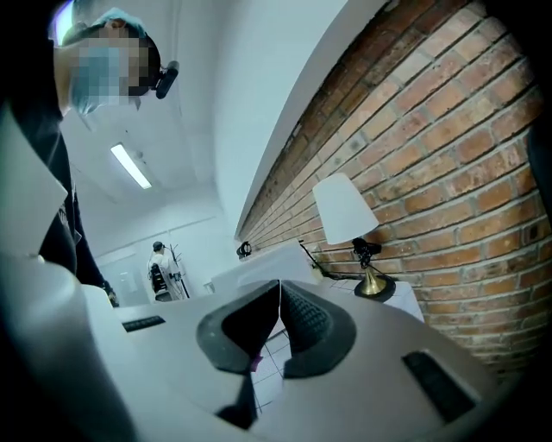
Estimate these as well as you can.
[request] what depth is pixel <222, 100> at
A rough figure will do.
[reply] 37 inches.
[request] Checking: how far is pixel <199, 217> from my camera right now? A rough figure will do.
[reply] 112 inches.
[request] Range to pixel <185, 136>? A rough figure will do.
[reply] 66 inches.
[request] How far is pixel <185, 136> to pixel <199, 217>? A rough figure will do.
[reply] 72 inches.
